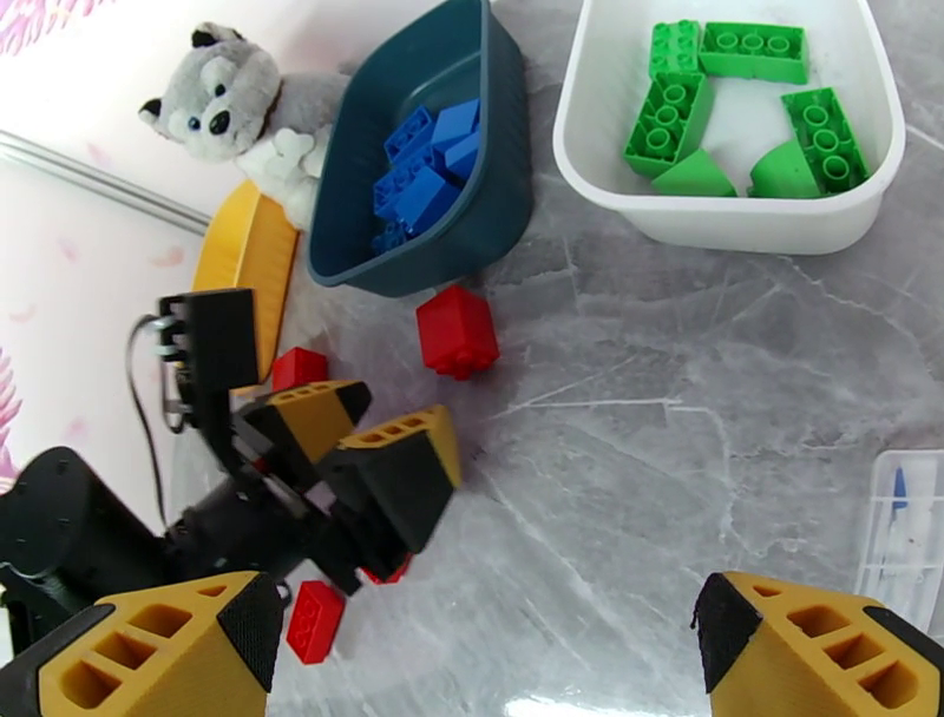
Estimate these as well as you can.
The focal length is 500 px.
Prompt: For alignment with the teal container seen at x=457, y=56, what lateral step should the arm take in cm? Just the number. Positive means left.
Response: 2.6

Prompt: For alignment with the green brick seen at x=772, y=53, what lateral step should the arm take in cm? Just the number. Count left as positive.
Response: -15.4

Prompt: For alignment with the red lego seen at x=457, y=331, what lateral step should the arm take in cm? Just the number. Use signs: + is left.
Response: 1.7

Prompt: For alignment with the white container seen at x=608, y=71, what lateral step should the arm take in cm? Just the number. Positive means left.
Response: -6.7

Prompt: Would the gripper still be short of the green brick seen at x=772, y=53 after advancing 30 centimetres in the direction it points? Reply YES or NO.
Response: NO.

Prompt: Camera distance of the red lego seen at x=457, y=331 in cm? Just the number.
Response: 26.9

Prompt: How far to go forward till I'm level with the white container seen at x=608, y=71 in cm? Just the number.
Response: 22.4

